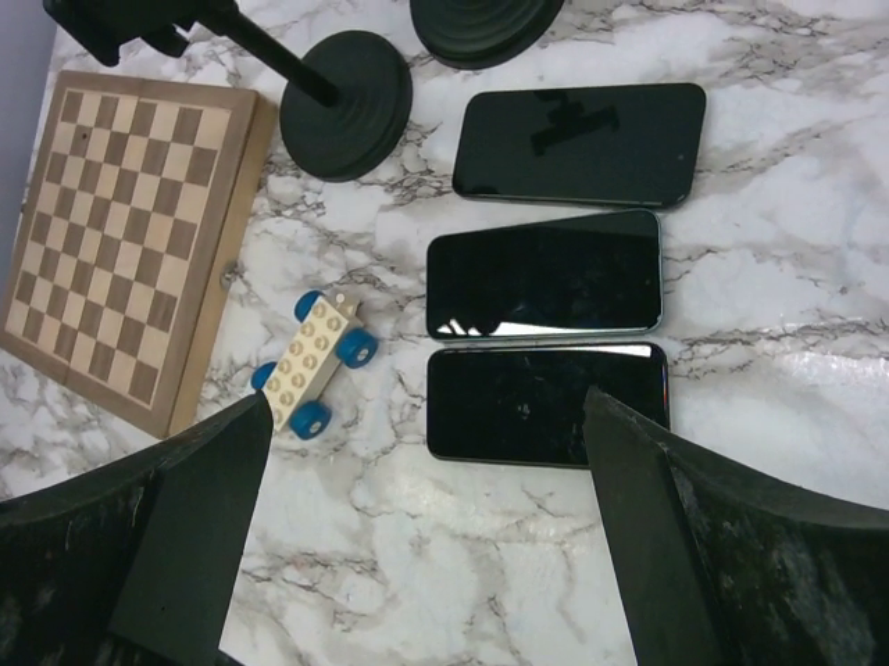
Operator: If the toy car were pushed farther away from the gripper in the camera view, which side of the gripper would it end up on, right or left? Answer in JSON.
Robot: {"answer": "left"}
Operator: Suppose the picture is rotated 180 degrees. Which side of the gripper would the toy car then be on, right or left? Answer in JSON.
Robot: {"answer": "right"}
